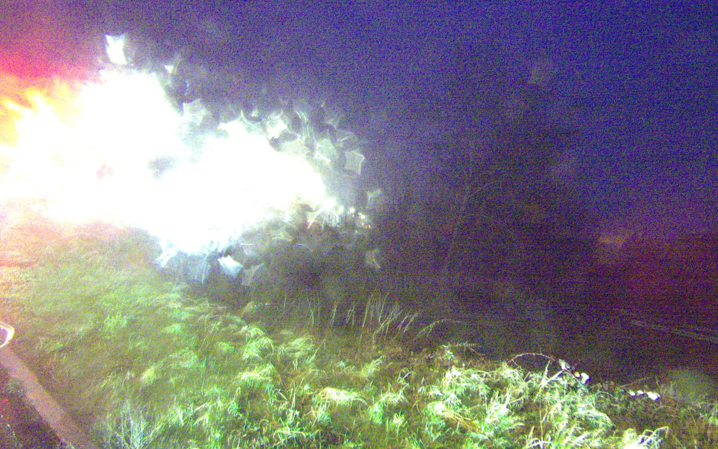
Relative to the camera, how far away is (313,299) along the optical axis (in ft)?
76.6

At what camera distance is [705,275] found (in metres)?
67.6

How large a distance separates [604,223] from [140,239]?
35776mm

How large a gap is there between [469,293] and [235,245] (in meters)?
17.1

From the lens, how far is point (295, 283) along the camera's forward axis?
2713 cm

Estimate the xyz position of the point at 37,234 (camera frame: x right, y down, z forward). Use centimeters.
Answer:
(-933, -1, 1068)

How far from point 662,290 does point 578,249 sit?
52210 mm

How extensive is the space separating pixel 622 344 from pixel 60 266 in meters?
27.5

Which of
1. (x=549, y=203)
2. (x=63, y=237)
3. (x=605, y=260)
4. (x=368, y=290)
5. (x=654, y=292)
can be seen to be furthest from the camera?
(x=605, y=260)

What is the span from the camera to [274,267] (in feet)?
101

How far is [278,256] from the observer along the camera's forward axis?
30822 millimetres

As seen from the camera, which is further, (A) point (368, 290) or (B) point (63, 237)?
(A) point (368, 290)

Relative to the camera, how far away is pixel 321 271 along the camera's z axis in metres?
33.6

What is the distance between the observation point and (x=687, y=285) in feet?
214

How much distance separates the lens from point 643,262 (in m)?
77.8

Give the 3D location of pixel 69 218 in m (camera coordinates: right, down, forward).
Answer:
(-12.28, -0.65, 15.59)

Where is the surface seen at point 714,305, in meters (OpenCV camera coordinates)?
(57.24, 11.12, 59.69)

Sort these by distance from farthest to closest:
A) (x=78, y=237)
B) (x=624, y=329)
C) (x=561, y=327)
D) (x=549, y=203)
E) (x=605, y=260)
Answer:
1. (x=605, y=260)
2. (x=624, y=329)
3. (x=561, y=327)
4. (x=549, y=203)
5. (x=78, y=237)

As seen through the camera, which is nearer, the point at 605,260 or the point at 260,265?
the point at 260,265

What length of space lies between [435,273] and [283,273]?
11.9m

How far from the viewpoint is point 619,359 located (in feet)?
70.0

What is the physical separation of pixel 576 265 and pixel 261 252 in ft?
214
